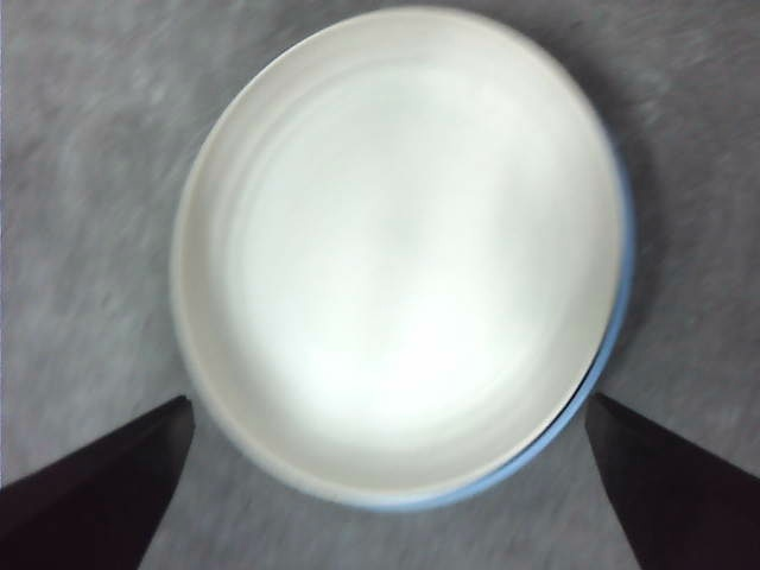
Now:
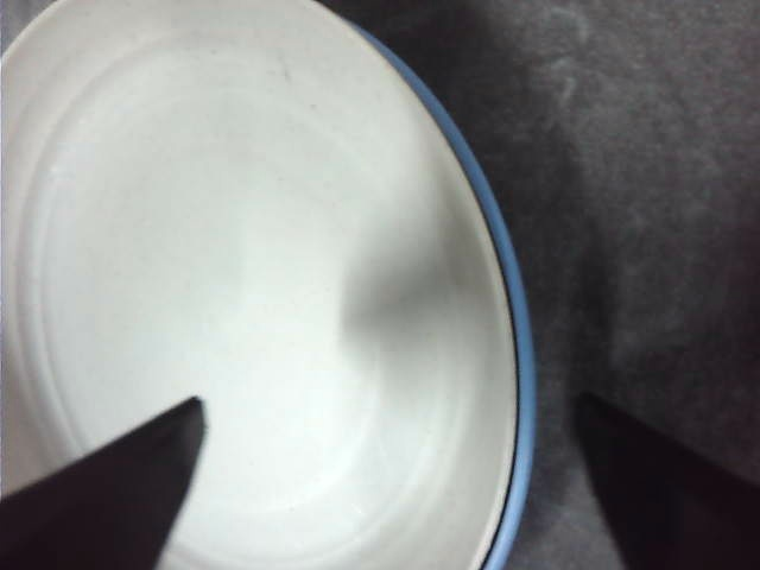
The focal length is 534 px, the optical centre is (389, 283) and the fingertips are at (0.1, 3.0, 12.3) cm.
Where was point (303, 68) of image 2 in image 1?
[493, 86]
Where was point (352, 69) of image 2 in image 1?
[533, 88]
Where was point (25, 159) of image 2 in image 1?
[262, 122]
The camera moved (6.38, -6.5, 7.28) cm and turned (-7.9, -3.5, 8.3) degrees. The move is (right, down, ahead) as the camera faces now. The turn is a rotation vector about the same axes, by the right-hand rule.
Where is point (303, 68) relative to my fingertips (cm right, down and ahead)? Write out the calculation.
Same point in image 1: (493, 86)
Lens distortion: small
Corrected for the turn = (493, 86) rotated by (7.9, 3.5, -8.3) degrees = (498, -23)
Disparity in x = 498 - 303 = 195 px
Pixels from centre = 498 - 389 = 109 px
Depth = (focal length * move right - pixels from centre * move ahead) / disparity = (534 * 6.38 - 109 * 7.28) / 195 = (3406.92 - 793.52) / 195 = 2613.4 / 195 = 13.4 cm
Right of the camera = (x - centre x) * depth / focal length = (303 - 389) * 13.4 / 534 = -2.2 cm
Down from the camera = (y - centre y) * depth / focal length = (68 - 283) * 13.4 / 534 = -5.4 cm
From the fingertips = (right, down, depth) - fingertips = (-2.2, -5.4, 13.4) - (0.1, 3.0, 12.3) = (-2.3, -8.4, 1.1) cm
Between the fingers? no
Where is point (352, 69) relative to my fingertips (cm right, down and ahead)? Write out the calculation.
Same point in image 1: (533, 88)
Lens distortion: small
Corrected for the turn = (533, 88) rotated by (7.9, 3.5, -8.3) degrees = (541, -28)
Disparity in x = 541 - 352 = 189 px
Pixels from centre = 541 - 389 = 152 px
Depth = (focal length * move right - pixels from centre * move ahead) / disparity = (534 * 6.38 - 152 * 7.28) / 189 = (3406.92 - 1106.56) / 189 = 2300.36 / 189 = 12.2 cm
Right of the camera = (x - centre x) * depth / focal length = (352 - 389) * 12.2 / 534 = -0.8 cm
Down from the camera = (y - centre y) * depth / focal length = (69 - 283) * 12.2 / 534 = -4.9 cm
From the fingertips = (right, down, depth) - fingertips = (-0.8, -4.9, 12.2) - (0.1, 3.0, 12.3) = (-0.9, -7.9, -0.1) cm
Between the fingers? no
